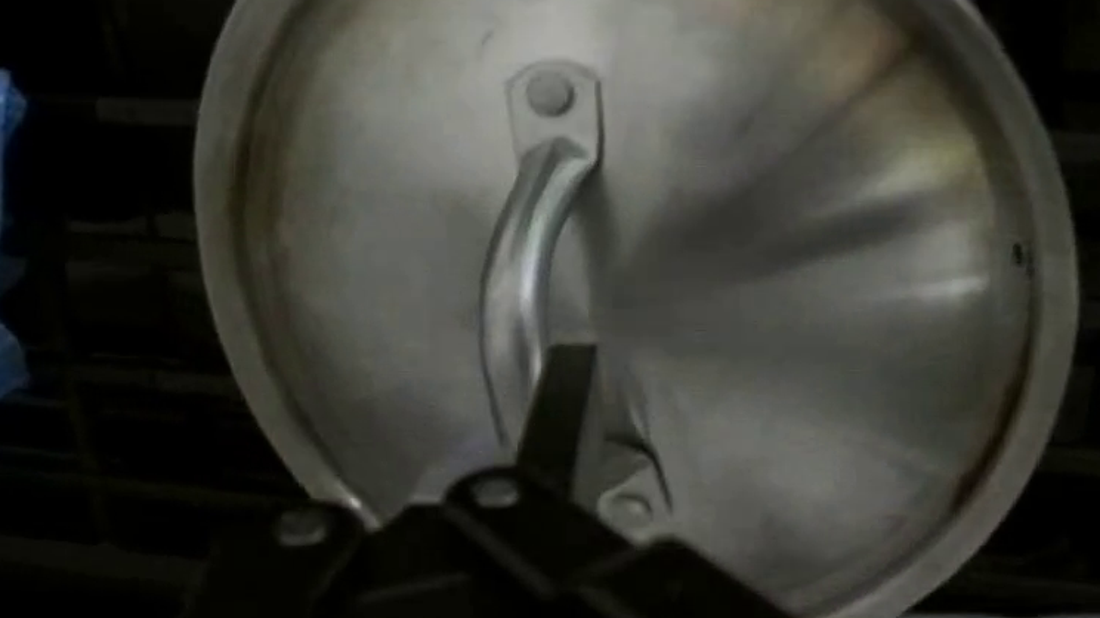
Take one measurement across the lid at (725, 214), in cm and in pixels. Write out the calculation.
Actual size ≈ 19.2 cm
Edge pixels: (206, 95), (1073, 295)
Size in the image = sqrt((1073 - 206)^2 + (295 - 95)^2) = 890 px
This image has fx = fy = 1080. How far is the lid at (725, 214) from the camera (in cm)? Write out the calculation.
Depth = focal length * actual size / size in the image = 1080 * 19.2 / 890 = 23.3 cm
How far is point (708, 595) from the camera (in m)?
0.091
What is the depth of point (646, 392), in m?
0.231
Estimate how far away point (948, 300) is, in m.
0.230
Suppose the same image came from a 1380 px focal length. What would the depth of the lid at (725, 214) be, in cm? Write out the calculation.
Depth = focal length * actual size / size in the image = 1380 * 19.2 / 890 = 29.8 cm
